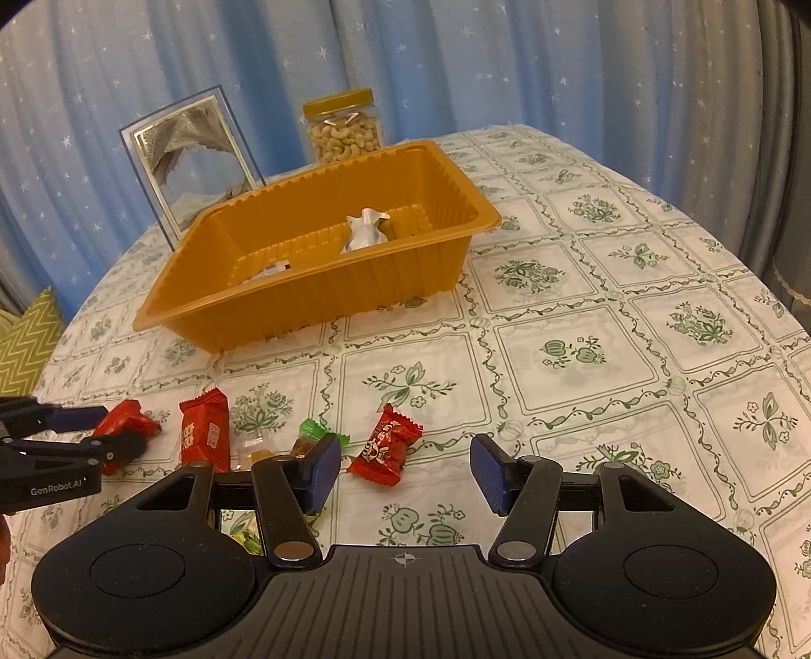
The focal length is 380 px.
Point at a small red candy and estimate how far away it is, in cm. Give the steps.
Location: (385, 446)
Edge pixels: (369, 481), (407, 417)
Size in pixels = √((407 - 369)² + (481 - 417)²) = 74 px
Physical size ≈ 3.6 cm
Distance = focal length · physical size / size in pixels = 380 · 3.6 / 74 = 18.5 cm
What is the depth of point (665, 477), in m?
0.141
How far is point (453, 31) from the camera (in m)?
0.542
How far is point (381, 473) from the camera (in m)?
0.171
